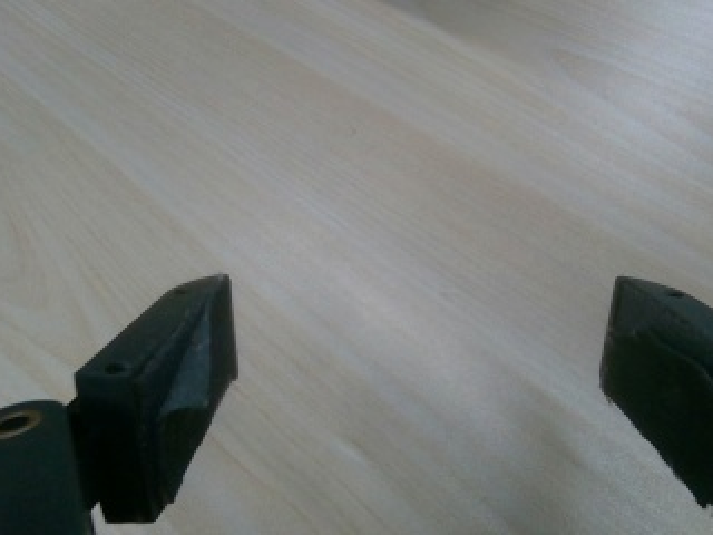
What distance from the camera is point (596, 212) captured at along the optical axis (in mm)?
152

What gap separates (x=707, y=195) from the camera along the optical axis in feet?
0.497

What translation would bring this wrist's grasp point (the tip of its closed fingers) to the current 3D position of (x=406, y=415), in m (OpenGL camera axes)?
(0.001, -0.033, -0.017)

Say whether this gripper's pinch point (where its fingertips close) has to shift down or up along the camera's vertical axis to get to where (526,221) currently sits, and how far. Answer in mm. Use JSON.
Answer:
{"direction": "up", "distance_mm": 21}

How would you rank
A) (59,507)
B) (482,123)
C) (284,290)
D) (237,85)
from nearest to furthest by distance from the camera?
1. (59,507)
2. (284,290)
3. (482,123)
4. (237,85)

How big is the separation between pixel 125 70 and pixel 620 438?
0.735 feet

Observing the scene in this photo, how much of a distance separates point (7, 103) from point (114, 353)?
0.192 meters

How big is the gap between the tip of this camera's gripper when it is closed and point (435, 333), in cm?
3.1

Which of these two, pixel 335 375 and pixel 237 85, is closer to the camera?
pixel 335 375

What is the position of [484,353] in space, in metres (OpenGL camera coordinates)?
(0.036, -0.024, -0.135)

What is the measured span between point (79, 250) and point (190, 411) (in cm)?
11.4

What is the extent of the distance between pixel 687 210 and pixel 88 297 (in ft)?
0.631

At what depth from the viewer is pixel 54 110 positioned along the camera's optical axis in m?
0.199

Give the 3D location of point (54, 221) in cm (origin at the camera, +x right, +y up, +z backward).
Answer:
(-10.5, 1.6, -17.2)

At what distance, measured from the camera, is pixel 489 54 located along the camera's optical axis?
191 mm

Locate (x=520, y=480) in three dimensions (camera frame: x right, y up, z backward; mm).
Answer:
(41, -53, -119)

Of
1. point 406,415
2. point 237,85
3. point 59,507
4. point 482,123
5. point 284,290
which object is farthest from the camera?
point 237,85

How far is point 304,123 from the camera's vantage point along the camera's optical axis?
0.182 meters

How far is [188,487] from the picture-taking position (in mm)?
126

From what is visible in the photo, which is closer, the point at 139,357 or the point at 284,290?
the point at 139,357

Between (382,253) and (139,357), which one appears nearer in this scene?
(139,357)

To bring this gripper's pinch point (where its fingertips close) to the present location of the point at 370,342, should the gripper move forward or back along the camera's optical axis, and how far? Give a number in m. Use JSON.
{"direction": "forward", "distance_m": 0.027}

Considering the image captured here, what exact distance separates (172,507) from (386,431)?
0.189ft

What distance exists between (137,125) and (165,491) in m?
0.159

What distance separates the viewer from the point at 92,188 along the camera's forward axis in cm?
17.7

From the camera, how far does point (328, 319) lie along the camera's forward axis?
14.4cm

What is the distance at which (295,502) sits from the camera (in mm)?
121
